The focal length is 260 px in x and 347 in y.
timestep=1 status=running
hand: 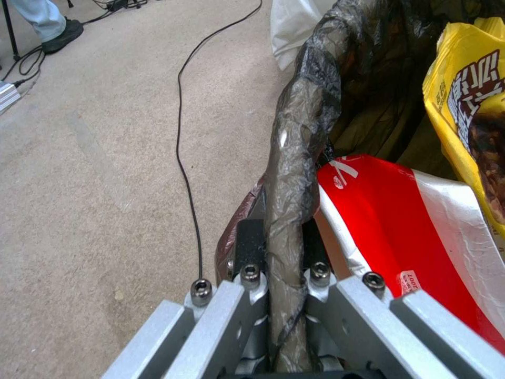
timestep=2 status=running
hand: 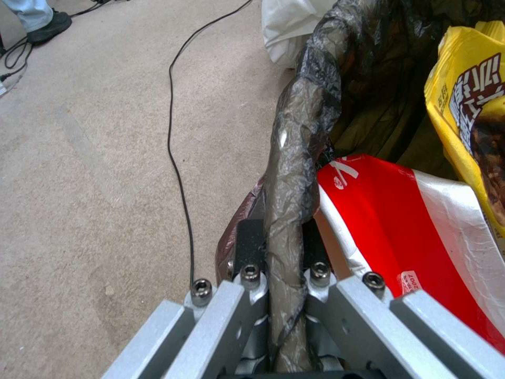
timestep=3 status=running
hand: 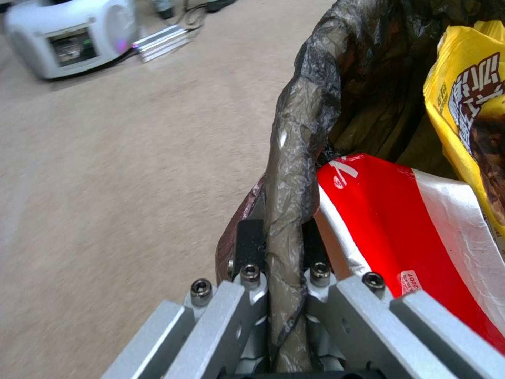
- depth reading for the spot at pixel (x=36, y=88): 1107 millimetres
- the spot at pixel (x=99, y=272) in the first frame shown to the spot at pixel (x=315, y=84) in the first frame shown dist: 501 millimetres
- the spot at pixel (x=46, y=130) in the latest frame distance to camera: 888 millimetres
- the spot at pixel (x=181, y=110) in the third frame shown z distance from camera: 875 millimetres
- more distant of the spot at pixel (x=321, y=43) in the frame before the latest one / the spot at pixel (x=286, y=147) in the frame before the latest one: The spot at pixel (x=321, y=43) in the frame before the latest one
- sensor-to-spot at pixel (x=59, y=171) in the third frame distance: 746 millimetres
